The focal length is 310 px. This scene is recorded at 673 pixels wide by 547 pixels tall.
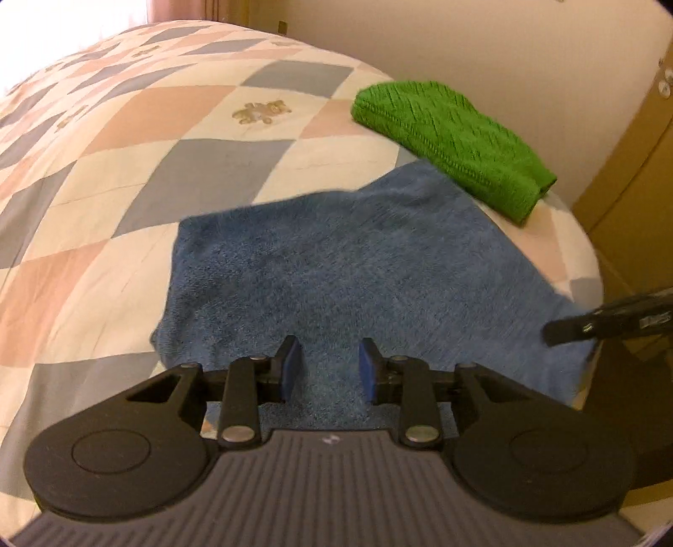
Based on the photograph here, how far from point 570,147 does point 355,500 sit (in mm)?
1358

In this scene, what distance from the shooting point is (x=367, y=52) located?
4.084 feet

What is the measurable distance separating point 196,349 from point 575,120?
52.55 inches

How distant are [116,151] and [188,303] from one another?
0.853ft

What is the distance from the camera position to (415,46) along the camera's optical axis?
1078 mm

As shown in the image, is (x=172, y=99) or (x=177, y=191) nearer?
(x=177, y=191)

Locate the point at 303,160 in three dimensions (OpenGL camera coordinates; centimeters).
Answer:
(-3.2, 12.1, -33.0)

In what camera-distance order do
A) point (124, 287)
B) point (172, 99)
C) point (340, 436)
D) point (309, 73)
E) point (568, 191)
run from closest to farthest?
point (340, 436) < point (124, 287) < point (172, 99) < point (309, 73) < point (568, 191)

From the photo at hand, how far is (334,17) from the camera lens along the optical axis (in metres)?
1.204

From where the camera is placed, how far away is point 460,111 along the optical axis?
40.6cm

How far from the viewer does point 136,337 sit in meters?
0.197

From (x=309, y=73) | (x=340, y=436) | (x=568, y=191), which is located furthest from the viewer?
(x=568, y=191)

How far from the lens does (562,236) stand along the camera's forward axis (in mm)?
340

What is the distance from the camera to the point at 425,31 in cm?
99.8

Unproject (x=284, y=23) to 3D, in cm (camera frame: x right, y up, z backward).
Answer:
(-28.2, 143.8, -139.4)

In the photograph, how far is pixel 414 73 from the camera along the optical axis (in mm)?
1172

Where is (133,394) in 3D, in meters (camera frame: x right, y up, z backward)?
(-0.058, -0.036, -0.073)

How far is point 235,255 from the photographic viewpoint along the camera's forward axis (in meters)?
0.176

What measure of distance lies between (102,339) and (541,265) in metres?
0.440

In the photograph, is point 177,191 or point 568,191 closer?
point 177,191

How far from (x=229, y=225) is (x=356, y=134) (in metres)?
0.261

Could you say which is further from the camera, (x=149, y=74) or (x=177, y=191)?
(x=149, y=74)

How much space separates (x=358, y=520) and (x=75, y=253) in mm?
322
